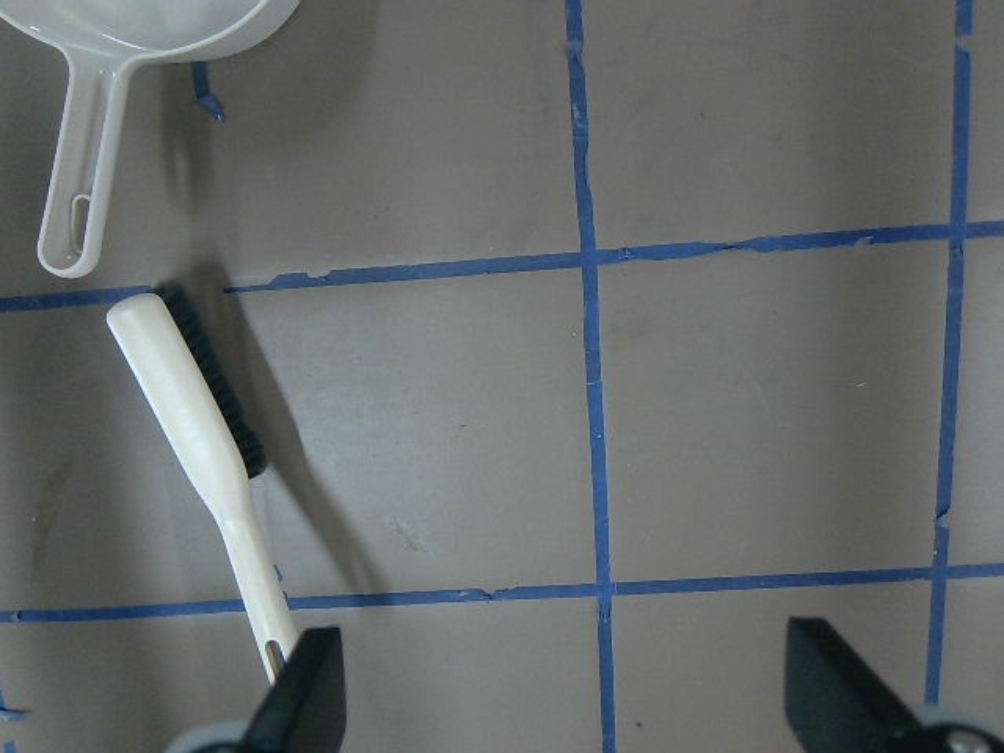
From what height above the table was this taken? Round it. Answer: It's 49 cm up.
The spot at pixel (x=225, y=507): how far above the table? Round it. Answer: Its height is 6 cm.
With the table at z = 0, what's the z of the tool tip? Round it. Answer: I'd estimate 35 cm.
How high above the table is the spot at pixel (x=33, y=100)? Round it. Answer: Its height is 0 cm.
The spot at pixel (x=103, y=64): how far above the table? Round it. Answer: Its height is 6 cm.
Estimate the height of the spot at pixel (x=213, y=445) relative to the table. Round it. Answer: Its height is 5 cm.
